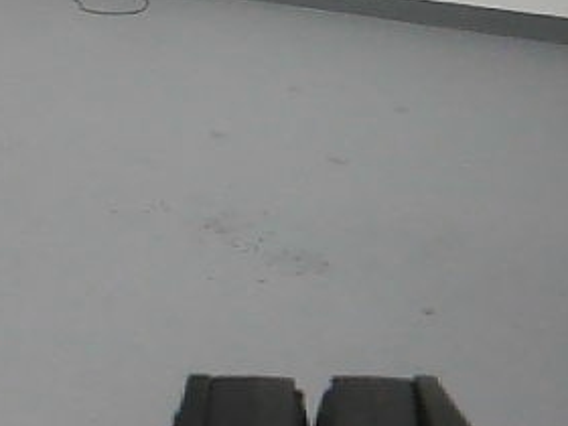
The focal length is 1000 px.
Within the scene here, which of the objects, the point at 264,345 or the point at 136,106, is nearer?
the point at 264,345

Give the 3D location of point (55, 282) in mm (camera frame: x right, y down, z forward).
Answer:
(-436, 133, 1948)

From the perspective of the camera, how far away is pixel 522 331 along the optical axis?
1.83m

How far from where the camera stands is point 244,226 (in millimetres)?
2190

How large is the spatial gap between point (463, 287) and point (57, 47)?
186.7cm

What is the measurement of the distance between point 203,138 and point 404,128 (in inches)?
21.77

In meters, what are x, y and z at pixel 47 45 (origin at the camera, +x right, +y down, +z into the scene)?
(-0.779, -0.556, 3.342)

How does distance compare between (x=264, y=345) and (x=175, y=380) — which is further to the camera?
(x=264, y=345)

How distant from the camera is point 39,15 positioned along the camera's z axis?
12.027ft

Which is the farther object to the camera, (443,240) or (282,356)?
(443,240)

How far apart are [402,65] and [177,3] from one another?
107.3cm

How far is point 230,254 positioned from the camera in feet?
6.81

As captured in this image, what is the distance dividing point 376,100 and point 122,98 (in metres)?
0.74

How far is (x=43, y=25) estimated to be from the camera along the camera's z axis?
356.1 cm

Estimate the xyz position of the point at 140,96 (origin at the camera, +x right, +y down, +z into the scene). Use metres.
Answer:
(-0.414, -0.341, 2.925)

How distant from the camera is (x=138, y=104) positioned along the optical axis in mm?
2871

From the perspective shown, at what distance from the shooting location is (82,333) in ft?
5.88

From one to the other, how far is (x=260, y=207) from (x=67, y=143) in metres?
0.61

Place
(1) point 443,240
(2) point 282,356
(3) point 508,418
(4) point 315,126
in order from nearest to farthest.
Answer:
(3) point 508,418
(2) point 282,356
(1) point 443,240
(4) point 315,126

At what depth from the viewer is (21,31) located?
3.48 metres

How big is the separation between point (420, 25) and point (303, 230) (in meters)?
1.77

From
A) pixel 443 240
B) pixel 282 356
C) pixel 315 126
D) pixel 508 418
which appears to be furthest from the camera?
pixel 315 126

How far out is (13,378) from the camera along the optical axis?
5.484 feet
